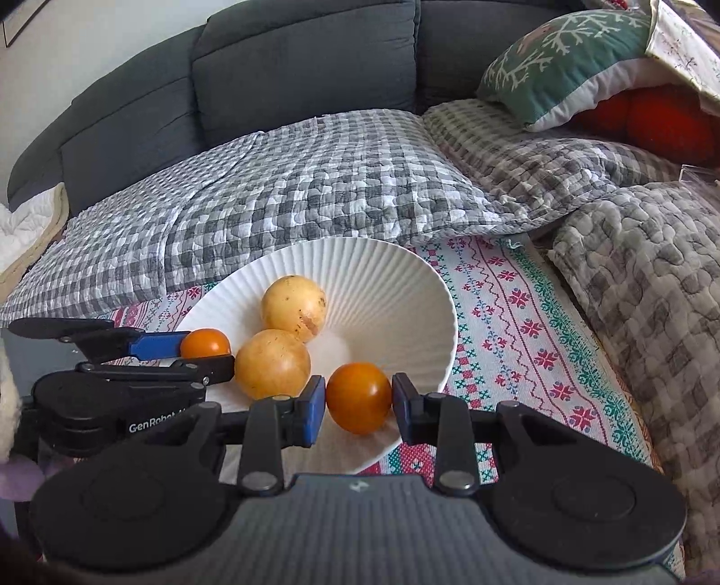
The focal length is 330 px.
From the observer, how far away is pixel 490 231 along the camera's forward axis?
10.27 inches

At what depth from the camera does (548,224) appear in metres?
0.25

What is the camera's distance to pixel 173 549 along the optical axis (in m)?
0.04

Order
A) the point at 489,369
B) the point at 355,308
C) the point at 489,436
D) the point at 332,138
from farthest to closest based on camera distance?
1. the point at 332,138
2. the point at 355,308
3. the point at 489,369
4. the point at 489,436

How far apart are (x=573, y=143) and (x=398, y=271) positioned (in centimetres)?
25.1

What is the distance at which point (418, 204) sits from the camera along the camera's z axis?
29.3cm

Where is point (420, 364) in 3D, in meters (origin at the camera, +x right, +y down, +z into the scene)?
(0.035, 0.033, 0.183)

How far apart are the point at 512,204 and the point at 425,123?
440 millimetres

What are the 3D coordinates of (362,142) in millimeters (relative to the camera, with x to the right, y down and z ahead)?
(8, -248, 469)

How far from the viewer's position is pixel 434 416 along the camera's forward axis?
97 millimetres

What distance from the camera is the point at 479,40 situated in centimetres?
53.3

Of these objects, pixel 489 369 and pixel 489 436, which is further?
pixel 489 369

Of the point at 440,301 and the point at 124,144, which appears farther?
the point at 124,144

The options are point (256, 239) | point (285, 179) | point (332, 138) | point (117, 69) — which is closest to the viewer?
point (256, 239)

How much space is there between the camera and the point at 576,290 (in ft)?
0.71

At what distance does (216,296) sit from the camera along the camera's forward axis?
0.27m

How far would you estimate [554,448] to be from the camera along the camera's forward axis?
6.0cm

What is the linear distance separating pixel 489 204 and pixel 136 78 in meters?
1.04

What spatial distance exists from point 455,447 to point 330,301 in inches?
7.92

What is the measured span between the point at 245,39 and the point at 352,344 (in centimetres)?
82.1

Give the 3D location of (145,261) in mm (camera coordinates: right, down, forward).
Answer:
(-252, -53, 340)

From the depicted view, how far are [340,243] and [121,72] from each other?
41.77 inches
